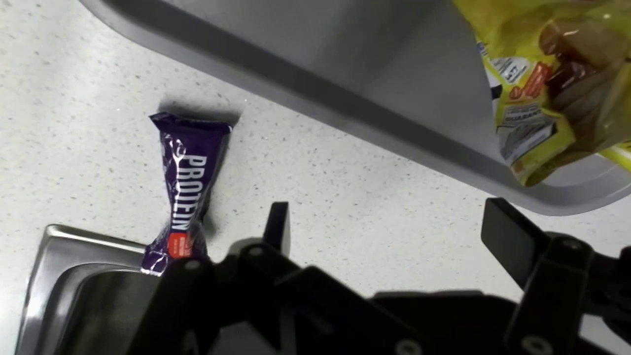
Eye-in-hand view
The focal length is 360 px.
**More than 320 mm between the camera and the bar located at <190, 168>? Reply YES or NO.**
NO

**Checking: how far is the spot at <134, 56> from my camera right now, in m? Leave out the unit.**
0.203

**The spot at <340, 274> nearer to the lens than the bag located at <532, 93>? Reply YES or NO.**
NO

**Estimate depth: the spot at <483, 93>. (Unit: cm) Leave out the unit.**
23.2

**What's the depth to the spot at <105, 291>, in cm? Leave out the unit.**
37.0

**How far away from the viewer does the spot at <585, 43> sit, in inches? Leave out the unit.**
5.6

